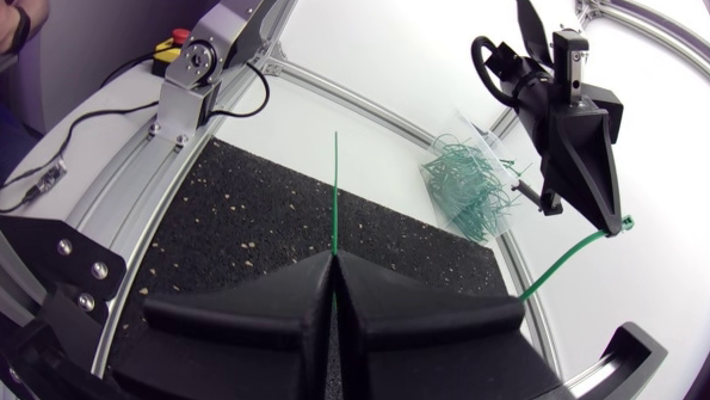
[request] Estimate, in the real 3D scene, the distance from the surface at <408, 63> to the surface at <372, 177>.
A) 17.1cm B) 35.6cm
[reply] B
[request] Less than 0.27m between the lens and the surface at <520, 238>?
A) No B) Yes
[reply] A
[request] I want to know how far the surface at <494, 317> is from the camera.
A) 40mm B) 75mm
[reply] A
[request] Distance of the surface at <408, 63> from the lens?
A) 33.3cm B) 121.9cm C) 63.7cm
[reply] C
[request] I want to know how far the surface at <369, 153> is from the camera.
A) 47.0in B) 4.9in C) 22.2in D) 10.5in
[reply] C
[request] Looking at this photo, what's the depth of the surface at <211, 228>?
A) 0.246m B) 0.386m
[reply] A
